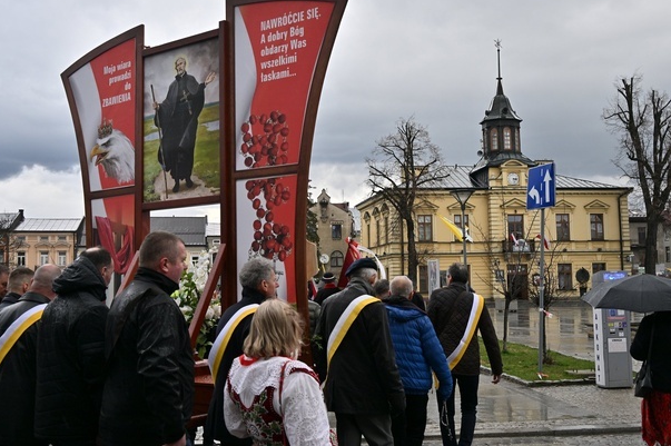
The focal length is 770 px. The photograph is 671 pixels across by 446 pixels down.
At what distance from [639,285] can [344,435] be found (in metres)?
3.14

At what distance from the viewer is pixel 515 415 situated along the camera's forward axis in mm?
11488

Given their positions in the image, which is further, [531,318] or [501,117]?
[501,117]

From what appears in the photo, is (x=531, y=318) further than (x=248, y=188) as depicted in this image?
Yes

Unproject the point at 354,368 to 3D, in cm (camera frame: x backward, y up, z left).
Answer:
(-611, -116, -15)

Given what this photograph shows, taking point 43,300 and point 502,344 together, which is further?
point 502,344

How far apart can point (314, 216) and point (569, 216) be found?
76.7ft

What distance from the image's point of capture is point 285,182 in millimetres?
8001

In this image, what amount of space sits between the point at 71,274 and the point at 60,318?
279 millimetres

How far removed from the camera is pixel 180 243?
4622 millimetres

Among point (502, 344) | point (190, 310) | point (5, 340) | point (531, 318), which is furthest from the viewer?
point (531, 318)

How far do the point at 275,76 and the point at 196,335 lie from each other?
9.24 ft

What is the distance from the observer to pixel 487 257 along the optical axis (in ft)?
219

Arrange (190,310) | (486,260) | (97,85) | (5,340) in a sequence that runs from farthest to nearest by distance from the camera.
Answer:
(486,260) > (97,85) > (190,310) > (5,340)

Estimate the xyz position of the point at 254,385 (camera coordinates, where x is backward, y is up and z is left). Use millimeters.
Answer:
(-3740, -790, 395)

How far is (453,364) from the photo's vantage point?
27.6ft

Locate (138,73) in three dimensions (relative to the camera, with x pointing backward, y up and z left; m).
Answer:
(-9.26, 1.80, 2.38)

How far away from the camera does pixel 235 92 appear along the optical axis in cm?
839

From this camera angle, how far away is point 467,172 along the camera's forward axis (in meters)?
74.7

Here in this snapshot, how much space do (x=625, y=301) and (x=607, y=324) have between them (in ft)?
24.5

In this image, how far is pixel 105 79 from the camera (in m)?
9.78

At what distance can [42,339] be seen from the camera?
4582 millimetres

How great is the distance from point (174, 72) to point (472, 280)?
6103 cm
